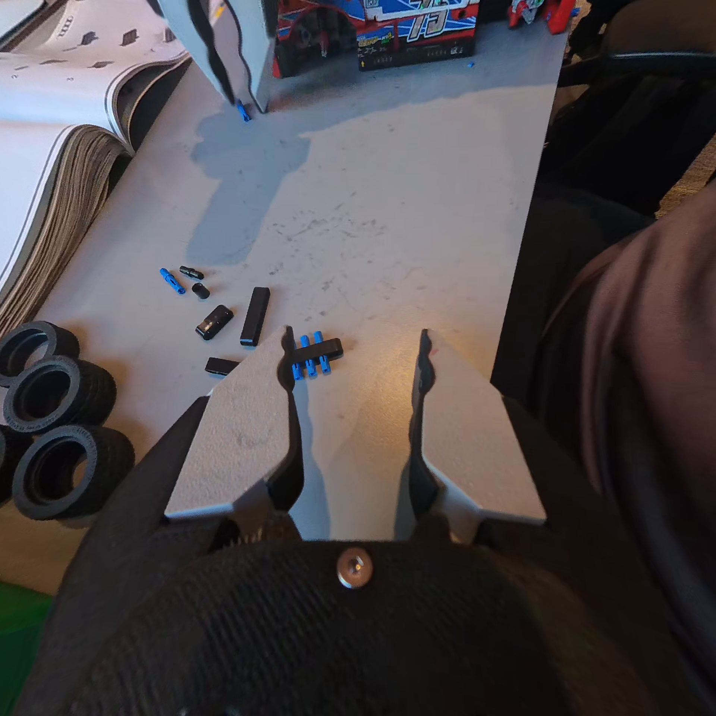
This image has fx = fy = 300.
Which one's nearer, the long black beam near <255, 316> or the red model near <557, 16>? Reply in plain English.
Of the long black beam near <255, 316> and the red model near <557, 16>, the shallower in depth is the long black beam.
Is the open instruction booklet near <58, 128> less than 10 cm out from the lens?
No.
What's the z-distance of the blue pin near <243, 110> from the camera? Roughly is fine. Reply in plain English.
The z-distance from the camera to the blue pin near <243, 110> is 25 cm.
